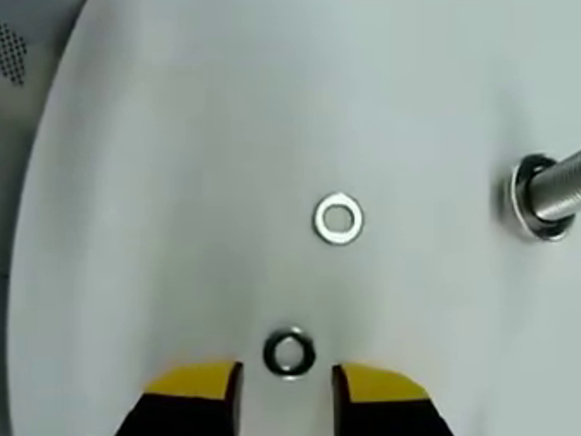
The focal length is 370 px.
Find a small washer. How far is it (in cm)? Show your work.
Pixel: (338, 201)
Opposite edges: (320, 201), (354, 235)
Size in pixels = √((354 - 320)² + (235 - 201)²) = 48 px
Actual size ≈ 1.9 cm
Depth = focal length × actual size / size in pixels = 370 × 1.9 / 48 = 14.6 cm
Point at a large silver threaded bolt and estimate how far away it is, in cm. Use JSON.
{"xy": [549, 192], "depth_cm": 10.4}
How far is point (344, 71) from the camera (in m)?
0.152
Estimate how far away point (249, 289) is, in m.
0.135
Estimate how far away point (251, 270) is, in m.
0.137
